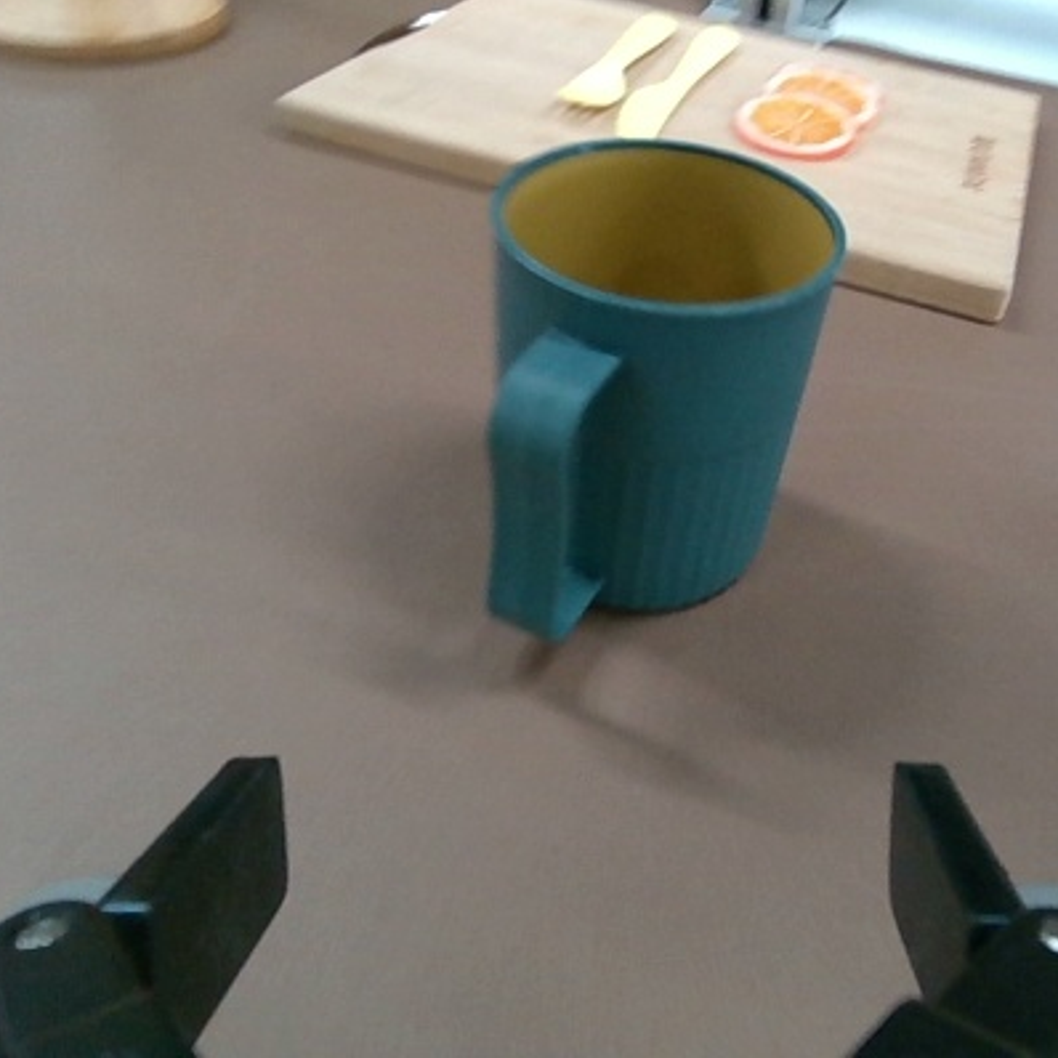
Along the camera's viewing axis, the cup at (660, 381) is 0.218 m out.
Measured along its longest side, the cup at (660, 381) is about 0.121 m.
